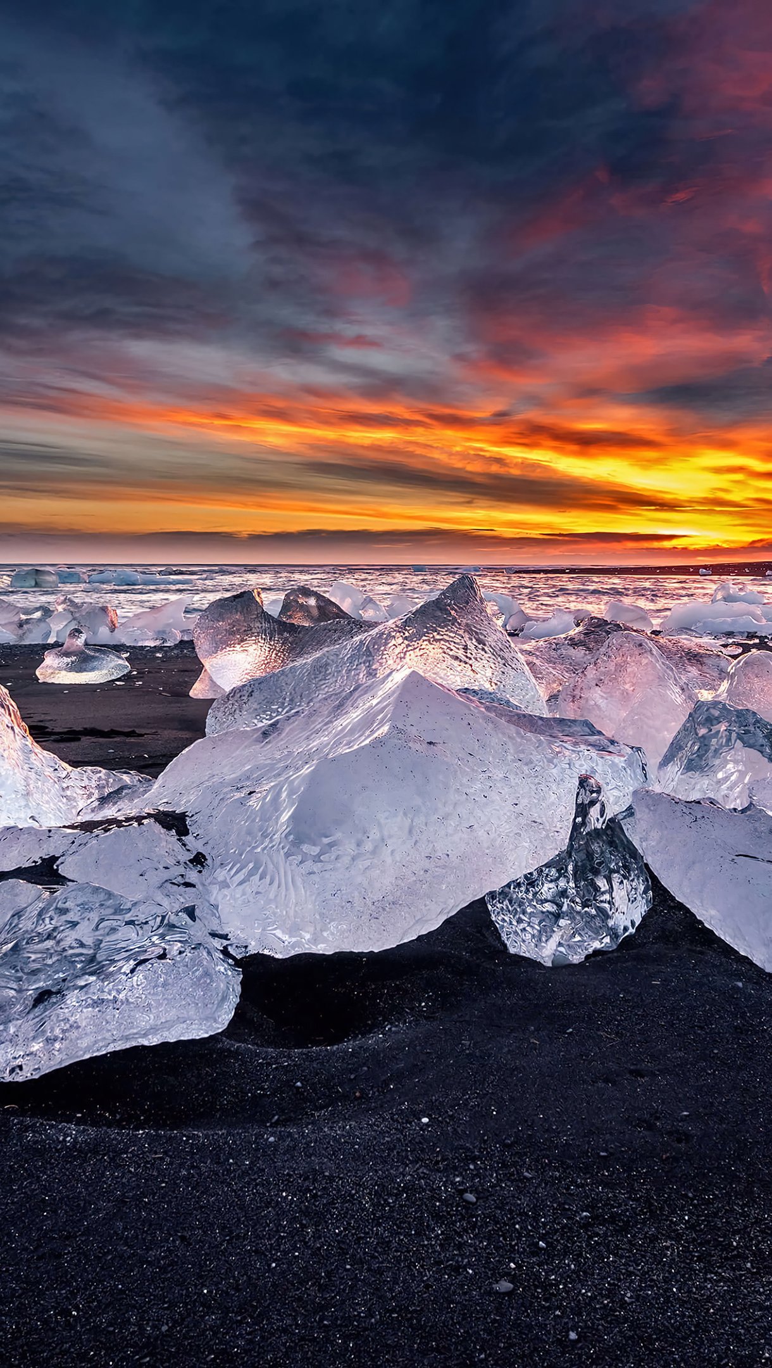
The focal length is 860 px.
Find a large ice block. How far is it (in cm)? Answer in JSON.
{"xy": [390, 648], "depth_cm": 256.7}
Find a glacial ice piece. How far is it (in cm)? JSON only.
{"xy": [380, 811], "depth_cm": 174.4}
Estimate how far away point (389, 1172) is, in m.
1.279
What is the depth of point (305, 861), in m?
1.723
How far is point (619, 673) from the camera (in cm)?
298.2
